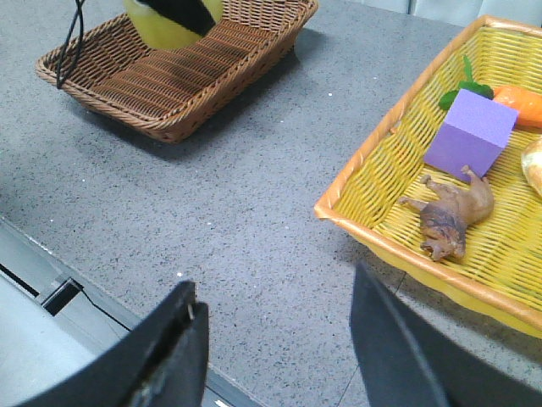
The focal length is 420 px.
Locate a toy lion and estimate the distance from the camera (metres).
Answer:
(453, 216), 0.363 metres

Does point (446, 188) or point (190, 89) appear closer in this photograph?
point (446, 188)

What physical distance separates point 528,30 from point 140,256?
1.641 ft

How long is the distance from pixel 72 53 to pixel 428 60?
1.623 ft

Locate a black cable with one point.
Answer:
[72, 43]

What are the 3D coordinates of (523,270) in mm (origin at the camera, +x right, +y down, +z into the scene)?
(220, 66, 362)

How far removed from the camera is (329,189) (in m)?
0.36

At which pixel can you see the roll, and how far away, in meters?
(165, 25), 0.464 meters

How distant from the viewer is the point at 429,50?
24.58 inches

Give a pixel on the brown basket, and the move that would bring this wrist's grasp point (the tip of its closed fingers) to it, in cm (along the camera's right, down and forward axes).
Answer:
(162, 80), offset (-15.1, -18.9, 46.9)

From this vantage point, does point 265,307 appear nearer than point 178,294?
No

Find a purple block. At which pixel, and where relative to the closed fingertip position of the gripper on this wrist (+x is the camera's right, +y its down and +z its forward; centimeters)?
[470,131], offset (18.7, -9.1, 27.8)

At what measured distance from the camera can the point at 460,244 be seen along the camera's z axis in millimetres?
353

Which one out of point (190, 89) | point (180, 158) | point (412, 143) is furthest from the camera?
point (190, 89)

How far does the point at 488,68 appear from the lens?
1.724ft

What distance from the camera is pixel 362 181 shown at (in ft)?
1.25

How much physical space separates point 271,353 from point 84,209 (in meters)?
0.26

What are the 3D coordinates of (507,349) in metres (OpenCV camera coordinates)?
(0.187, 0.122, 0.329)

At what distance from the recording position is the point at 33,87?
2.023 feet

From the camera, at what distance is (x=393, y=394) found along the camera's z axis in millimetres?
83

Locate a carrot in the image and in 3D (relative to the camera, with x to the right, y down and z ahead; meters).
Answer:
(521, 105), at (0.272, -0.095, 0.453)

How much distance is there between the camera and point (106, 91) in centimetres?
57.6

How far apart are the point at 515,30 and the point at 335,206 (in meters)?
0.34
